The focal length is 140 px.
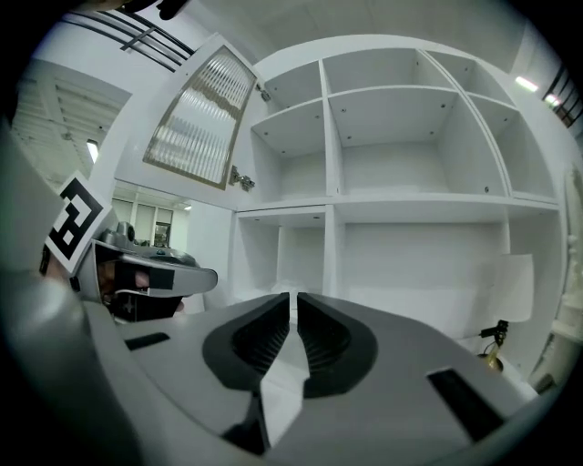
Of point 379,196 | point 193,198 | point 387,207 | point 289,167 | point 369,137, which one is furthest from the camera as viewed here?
point 289,167

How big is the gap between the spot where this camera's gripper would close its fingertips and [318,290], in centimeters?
42.4

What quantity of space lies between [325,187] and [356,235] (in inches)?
8.91

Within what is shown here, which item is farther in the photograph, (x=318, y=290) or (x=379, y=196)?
(x=318, y=290)

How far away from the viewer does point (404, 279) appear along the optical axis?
0.374 m

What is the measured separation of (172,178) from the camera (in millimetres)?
234

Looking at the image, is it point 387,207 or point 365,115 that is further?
point 365,115

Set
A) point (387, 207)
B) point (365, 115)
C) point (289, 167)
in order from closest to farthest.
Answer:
point (387, 207), point (365, 115), point (289, 167)

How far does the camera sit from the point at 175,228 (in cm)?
485.8

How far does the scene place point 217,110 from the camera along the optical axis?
30.6 centimetres

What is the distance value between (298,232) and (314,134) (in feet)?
1.289

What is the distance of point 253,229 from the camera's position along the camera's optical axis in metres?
0.452

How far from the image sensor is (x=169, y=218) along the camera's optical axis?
187.40 inches

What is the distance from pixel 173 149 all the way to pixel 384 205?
46.8cm

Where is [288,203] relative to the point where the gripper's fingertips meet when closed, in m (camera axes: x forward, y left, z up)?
(0.204, 0.001, 0.113)

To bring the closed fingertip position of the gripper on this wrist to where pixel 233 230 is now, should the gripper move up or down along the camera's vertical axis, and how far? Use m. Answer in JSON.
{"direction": "up", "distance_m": 0.050}

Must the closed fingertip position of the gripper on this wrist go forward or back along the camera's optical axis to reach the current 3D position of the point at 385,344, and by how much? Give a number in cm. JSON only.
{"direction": "back", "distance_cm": 6.8}

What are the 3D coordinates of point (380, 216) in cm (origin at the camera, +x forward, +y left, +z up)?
(33.2, -23.9, 3.6)

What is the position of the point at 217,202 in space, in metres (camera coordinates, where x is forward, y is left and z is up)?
(0.336, 0.198, 0.072)

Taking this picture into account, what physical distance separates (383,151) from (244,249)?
2.054 ft

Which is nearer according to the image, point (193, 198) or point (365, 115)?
point (193, 198)

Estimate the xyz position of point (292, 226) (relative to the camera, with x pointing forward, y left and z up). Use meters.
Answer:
(0.525, -0.004, 0.013)

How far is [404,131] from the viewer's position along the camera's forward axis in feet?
1.137

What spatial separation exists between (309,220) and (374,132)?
0.415m

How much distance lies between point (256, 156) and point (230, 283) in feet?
1.481

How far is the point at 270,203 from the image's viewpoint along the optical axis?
1.099 feet

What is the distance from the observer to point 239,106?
1.220 ft
